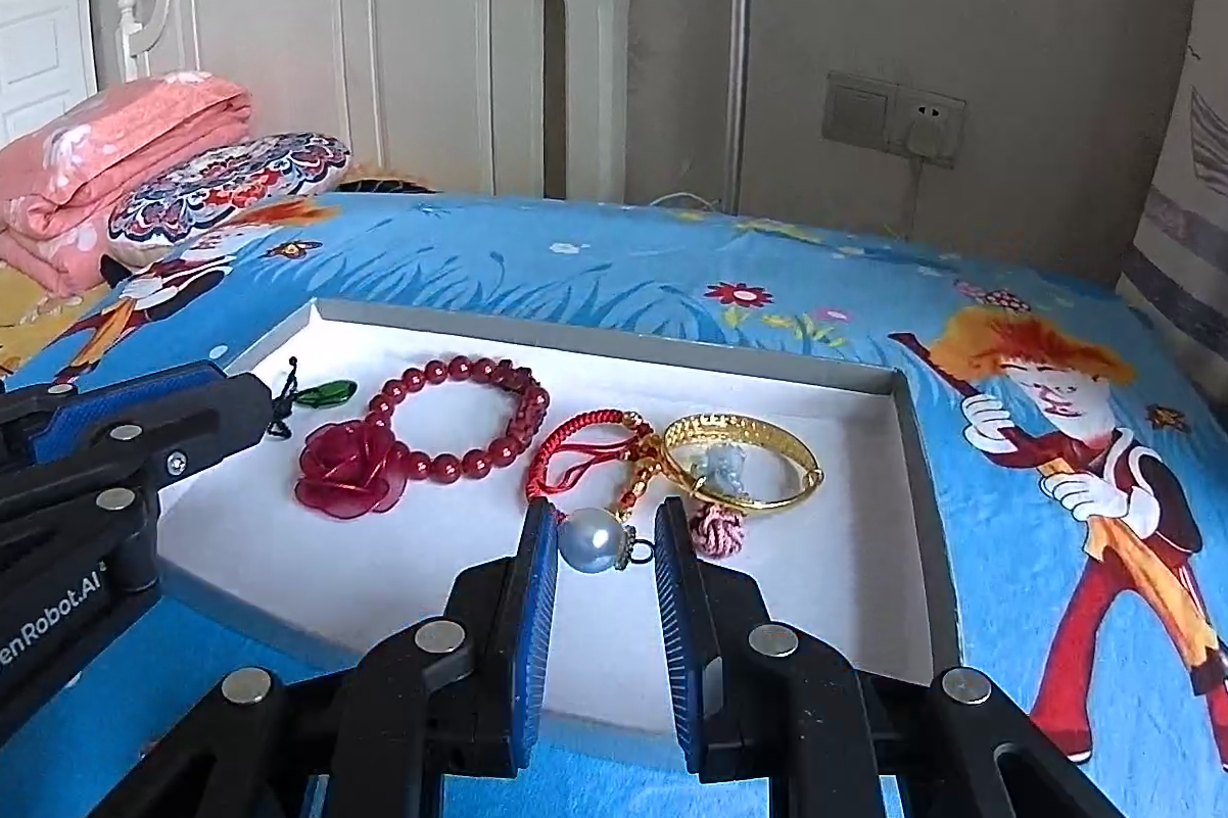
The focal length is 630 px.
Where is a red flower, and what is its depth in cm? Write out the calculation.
Pixel: (749, 296)
Edges: (706, 290), (771, 298)
Apparent span = √((771 - 706)² + (298 - 290)²) = 65 px
Physical span ≈ 4.1 cm
Distance = focal length · physical span / apparent span = 630 · 4.1 / 65 = 39.7 cm
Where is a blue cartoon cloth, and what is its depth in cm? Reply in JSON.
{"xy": [1089, 481], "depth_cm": 23.1}
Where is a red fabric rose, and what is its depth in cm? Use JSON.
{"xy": [351, 463], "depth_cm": 21.7}
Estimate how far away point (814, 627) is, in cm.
18.1
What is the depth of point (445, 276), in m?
0.402
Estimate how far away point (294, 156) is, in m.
0.738
